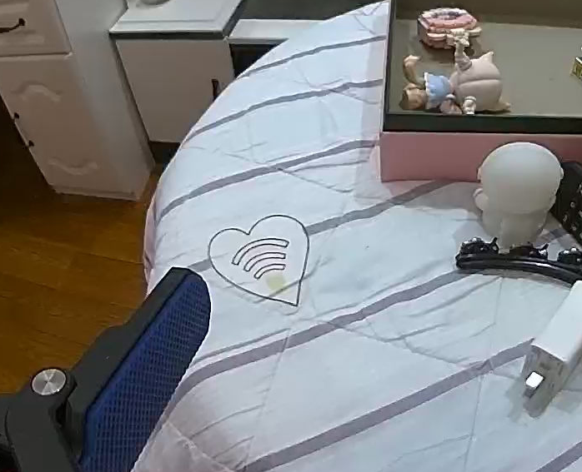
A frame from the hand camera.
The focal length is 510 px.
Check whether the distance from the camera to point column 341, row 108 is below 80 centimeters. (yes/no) yes
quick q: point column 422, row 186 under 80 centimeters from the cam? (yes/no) yes
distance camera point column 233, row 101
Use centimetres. The distance between the camera and point column 233, row 101 comes out to 42.3 centimeters.
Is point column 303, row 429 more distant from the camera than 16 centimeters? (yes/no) yes
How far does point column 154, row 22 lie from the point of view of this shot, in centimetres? The distance between the lens and point column 154, row 22 is 108.1 centimeters.
